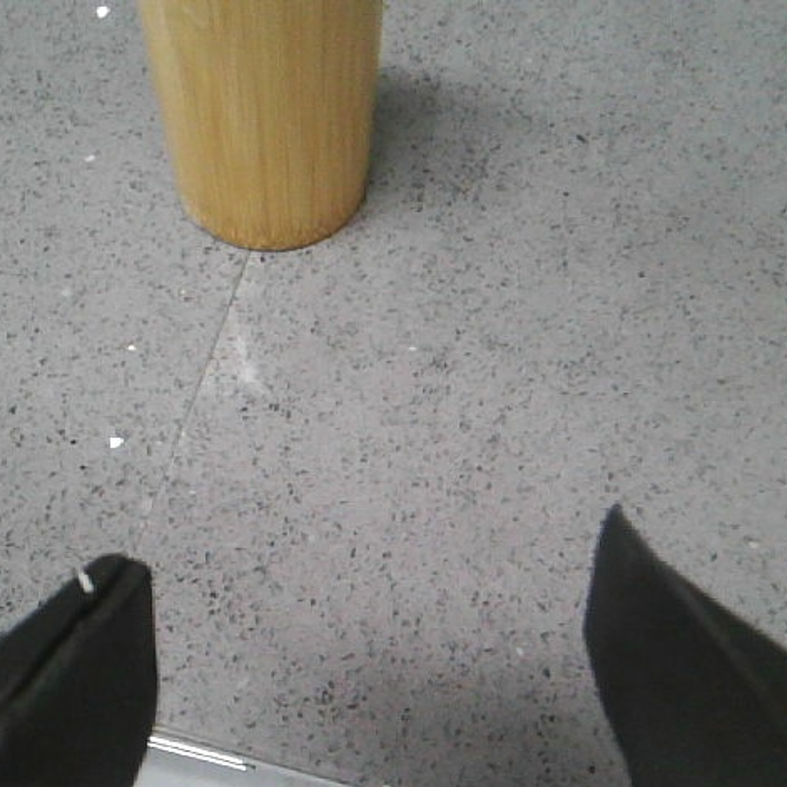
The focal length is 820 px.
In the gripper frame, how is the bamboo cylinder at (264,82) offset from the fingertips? 0.031 m to the left; 0.068 m up; 0.176 m forward
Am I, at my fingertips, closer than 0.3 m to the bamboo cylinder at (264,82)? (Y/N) Y
